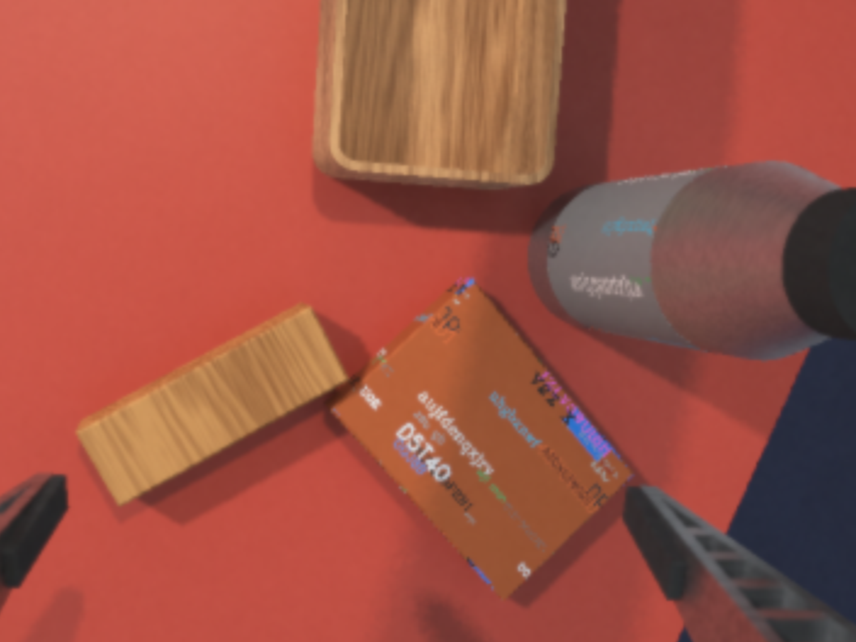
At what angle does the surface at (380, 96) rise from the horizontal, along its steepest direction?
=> 0 deg.
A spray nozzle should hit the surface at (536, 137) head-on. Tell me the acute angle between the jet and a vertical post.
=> 89 deg.
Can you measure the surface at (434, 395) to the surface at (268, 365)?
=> 5.1 cm.
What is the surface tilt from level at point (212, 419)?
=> 0 deg.
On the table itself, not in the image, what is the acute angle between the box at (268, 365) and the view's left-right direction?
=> 27 deg.
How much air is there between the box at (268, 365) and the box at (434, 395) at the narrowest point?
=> 0.4 cm.
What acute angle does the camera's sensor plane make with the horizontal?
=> 17 deg.
